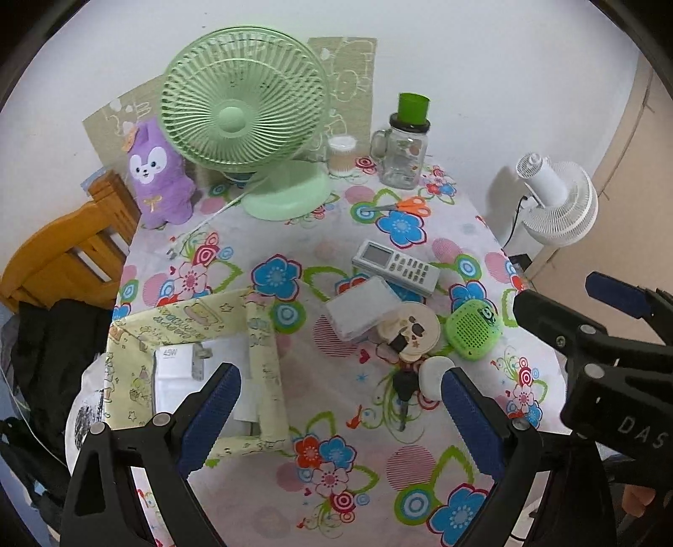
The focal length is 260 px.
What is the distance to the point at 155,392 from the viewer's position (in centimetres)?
26.6

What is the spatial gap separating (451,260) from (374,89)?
36.8 cm

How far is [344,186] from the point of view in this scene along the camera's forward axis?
46.6cm

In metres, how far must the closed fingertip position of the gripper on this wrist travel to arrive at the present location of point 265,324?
0.153

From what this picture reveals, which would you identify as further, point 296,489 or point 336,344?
point 336,344

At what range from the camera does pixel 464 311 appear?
12.85 inches

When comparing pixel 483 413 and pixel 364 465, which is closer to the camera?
pixel 483 413

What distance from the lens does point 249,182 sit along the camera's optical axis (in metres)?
0.454

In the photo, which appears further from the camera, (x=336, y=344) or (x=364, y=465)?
(x=336, y=344)

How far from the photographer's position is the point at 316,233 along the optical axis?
1.326 ft

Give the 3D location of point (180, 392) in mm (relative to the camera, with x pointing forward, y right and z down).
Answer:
(270, -204, 127)

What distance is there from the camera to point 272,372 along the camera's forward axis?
233 mm

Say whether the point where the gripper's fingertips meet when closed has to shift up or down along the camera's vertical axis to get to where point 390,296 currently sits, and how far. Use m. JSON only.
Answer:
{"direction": "up", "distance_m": 0.031}

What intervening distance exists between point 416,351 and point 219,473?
0.936ft

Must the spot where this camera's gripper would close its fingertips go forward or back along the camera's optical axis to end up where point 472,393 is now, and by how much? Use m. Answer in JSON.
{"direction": "back", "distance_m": 0.045}

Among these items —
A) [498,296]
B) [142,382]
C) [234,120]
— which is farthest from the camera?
[498,296]

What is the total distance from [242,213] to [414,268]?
0.316 m

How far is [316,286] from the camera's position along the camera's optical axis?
355 mm

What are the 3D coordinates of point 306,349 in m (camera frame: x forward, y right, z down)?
(0.311, -0.040, 0.068)

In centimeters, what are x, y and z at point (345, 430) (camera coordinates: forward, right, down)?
(26.2, 0.7, 15.3)

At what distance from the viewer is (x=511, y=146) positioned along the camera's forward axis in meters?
0.547

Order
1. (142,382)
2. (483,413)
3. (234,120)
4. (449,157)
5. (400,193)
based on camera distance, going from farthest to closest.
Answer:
(449,157)
(400,193)
(142,382)
(234,120)
(483,413)

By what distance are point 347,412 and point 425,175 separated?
48.4cm

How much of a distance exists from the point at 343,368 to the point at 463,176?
65.4 cm

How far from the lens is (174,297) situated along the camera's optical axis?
347 mm

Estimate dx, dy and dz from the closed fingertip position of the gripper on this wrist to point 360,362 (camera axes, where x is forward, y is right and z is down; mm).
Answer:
(172, 26, 48)

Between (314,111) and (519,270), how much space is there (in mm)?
1477
